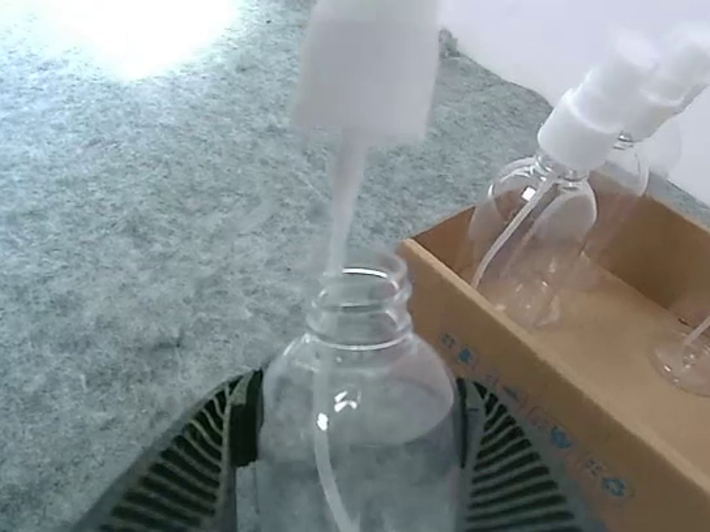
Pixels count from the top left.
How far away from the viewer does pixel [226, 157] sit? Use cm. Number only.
36.7

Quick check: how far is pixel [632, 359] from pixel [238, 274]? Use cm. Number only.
21.3

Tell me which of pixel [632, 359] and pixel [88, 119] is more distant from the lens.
pixel [88, 119]

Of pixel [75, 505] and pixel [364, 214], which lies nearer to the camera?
pixel [75, 505]

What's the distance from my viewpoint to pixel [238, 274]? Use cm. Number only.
29.4

